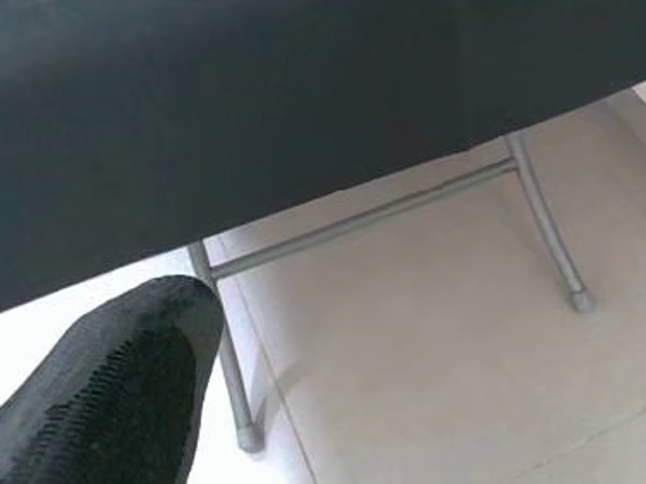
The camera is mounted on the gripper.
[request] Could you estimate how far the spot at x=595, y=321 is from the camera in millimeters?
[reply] Its depth is about 915 millimetres.
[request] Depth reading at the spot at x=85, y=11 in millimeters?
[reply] Around 245 millimetres.
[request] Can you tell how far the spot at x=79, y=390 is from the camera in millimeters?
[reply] Somewhere near 74 millimetres.
